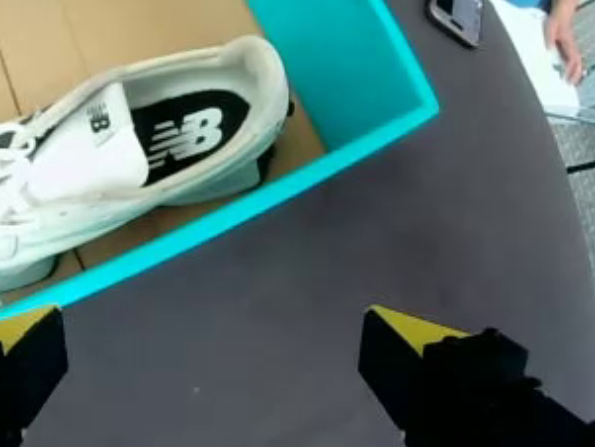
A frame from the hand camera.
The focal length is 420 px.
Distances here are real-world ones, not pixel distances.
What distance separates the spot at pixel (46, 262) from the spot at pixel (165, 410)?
Approximately 148 mm.
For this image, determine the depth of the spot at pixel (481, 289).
Somewhere near 396 mm.
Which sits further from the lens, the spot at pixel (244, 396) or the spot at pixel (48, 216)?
the spot at pixel (244, 396)
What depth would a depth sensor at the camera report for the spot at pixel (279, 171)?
It's 325 mm away.
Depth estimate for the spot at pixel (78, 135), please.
It's about 183 mm away.
